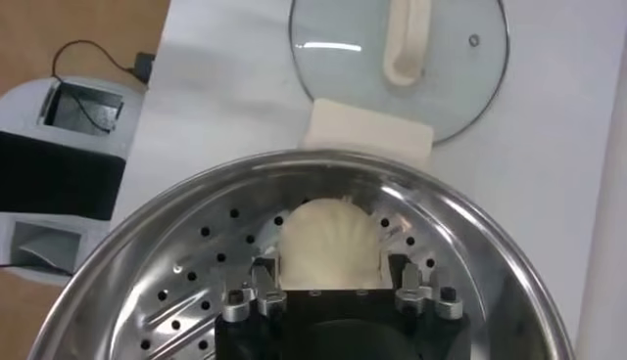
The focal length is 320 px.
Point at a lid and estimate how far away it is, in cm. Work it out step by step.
Location: (443, 43)
Edges: (297, 70), (505, 70)
Size in pixels = 505 - 297 = 208 px
Physical size: about 26.7 cm
Distance from the camera = focal length * physical size / size in pixels = 320 * 26.7 / 208 = 41.1 cm
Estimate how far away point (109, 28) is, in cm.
110.3
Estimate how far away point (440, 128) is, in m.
0.403
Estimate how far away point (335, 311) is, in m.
0.149
